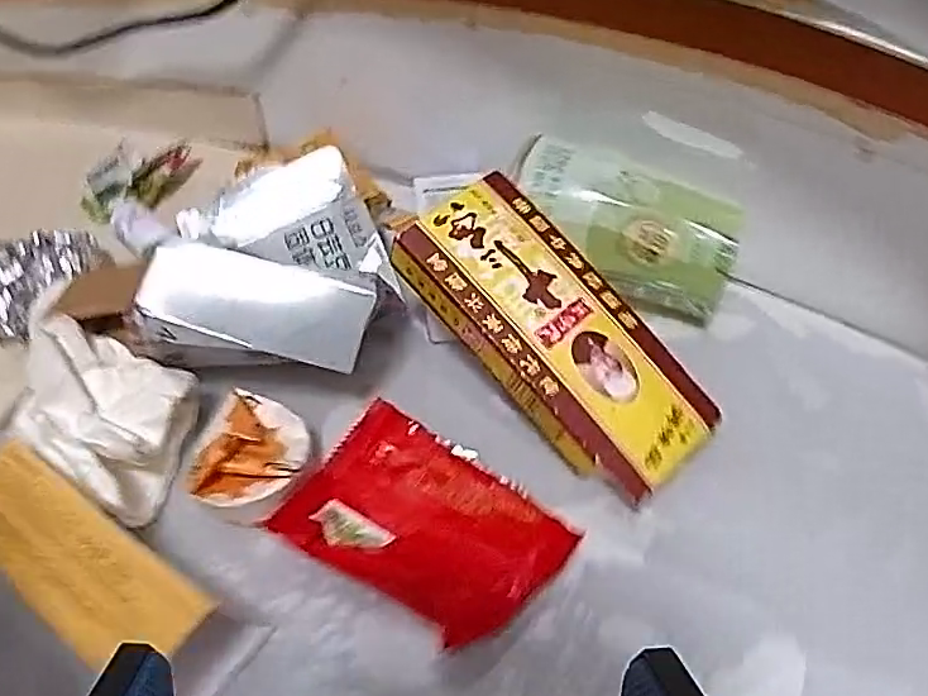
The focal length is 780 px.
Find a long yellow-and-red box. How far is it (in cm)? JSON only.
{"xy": [556, 335], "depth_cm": 30.7}
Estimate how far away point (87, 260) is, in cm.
40.3
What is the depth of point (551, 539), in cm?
29.3
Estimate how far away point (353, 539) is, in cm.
30.2
